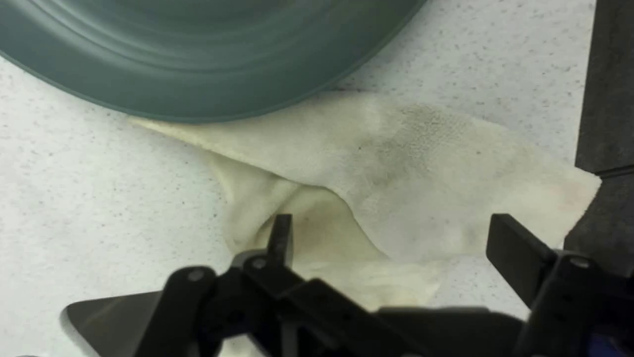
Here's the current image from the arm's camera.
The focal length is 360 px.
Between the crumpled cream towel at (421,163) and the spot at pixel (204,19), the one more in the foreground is the spot at pixel (204,19).
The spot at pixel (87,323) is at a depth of 32 cm.
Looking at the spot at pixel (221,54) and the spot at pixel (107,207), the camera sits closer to the spot at pixel (221,54).
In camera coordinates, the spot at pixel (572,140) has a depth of 20 cm.
